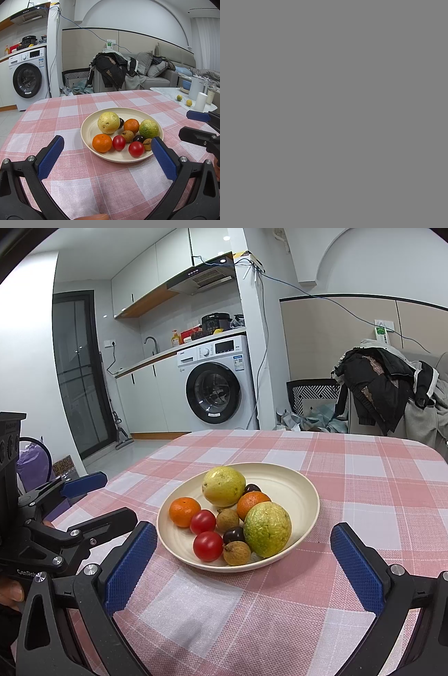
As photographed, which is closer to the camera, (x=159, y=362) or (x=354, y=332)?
(x=354, y=332)

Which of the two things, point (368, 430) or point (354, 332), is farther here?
point (354, 332)

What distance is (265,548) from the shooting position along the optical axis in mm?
173

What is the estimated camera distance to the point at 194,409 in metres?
1.675

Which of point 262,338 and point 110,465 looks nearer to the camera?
point 262,338

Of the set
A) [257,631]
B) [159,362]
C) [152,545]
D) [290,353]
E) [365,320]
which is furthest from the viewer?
[159,362]

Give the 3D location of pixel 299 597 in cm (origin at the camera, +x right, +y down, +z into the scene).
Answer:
(6.2, 12.3, 14.0)

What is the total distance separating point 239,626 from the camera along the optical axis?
0.416 ft

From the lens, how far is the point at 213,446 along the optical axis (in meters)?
0.506

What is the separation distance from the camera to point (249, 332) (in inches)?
50.35

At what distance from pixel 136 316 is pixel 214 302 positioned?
1296 millimetres

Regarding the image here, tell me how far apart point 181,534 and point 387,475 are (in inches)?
12.55

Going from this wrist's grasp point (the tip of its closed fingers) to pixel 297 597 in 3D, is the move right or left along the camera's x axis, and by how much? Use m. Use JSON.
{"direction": "right", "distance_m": 0.047}

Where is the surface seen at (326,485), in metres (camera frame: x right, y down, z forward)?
(0.148, 0.048, 0.277)

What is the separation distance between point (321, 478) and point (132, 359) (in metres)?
2.977

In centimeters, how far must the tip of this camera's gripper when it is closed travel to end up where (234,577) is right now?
8.9

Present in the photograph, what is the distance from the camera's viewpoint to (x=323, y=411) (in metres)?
1.670

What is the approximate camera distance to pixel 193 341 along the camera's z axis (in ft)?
5.014

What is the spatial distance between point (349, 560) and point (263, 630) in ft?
0.349

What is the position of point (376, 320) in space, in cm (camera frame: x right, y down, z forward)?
(121.2, -113.3, 115.5)

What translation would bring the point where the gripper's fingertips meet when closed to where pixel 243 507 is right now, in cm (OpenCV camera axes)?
(0.8, 1.6, 10.5)

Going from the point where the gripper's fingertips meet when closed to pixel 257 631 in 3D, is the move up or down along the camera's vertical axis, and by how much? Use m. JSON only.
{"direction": "down", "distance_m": 0.094}

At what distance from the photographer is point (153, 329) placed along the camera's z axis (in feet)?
7.972

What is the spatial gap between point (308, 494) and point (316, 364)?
5.804 feet

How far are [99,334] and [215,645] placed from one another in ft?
9.828

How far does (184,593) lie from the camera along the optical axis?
0.167 m

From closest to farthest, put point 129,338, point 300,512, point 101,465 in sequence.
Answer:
1. point 300,512
2. point 101,465
3. point 129,338
